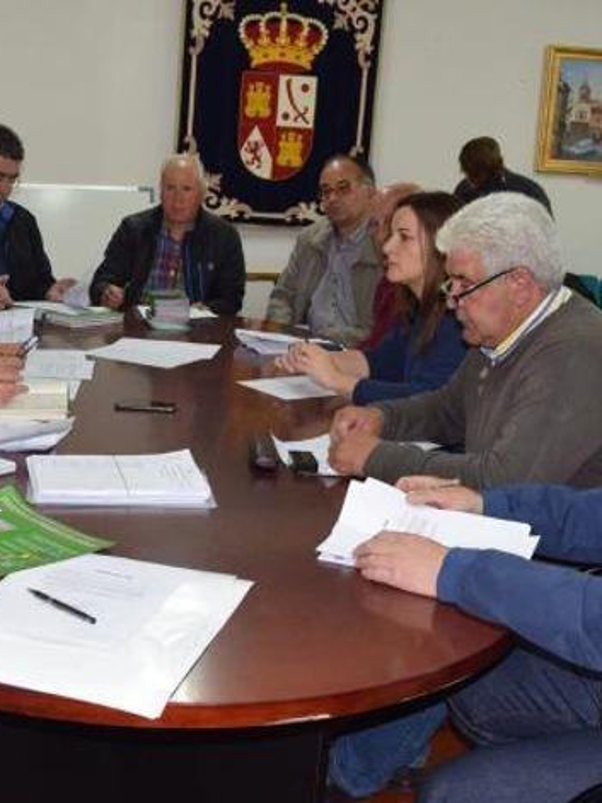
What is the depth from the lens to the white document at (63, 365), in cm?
318.9
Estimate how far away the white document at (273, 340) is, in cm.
372.7
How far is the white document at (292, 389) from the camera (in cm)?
309.2
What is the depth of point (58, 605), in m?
1.54
